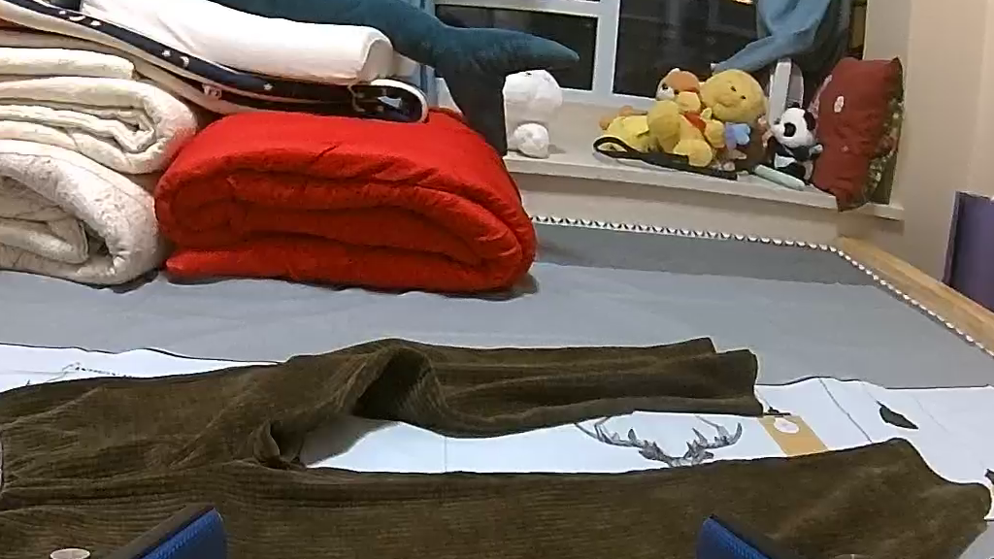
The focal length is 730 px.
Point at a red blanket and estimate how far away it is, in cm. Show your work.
Pixel: (311, 198)
Endpoints: (156, 200), (520, 200)
Span in pixels = 520 - 156 = 364 px
Actual span ~ 56.5 cm
Depth = focal length * actual span / span in pixels = 730 * 56.5 / 364 = 113.3 cm
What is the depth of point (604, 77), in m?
2.34
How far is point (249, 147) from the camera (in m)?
1.02
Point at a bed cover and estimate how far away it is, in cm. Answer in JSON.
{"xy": [855, 364], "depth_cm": 94.4}
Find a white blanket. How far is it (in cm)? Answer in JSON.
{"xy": [3, 202], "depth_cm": 103.9}
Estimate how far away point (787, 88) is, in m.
1.85
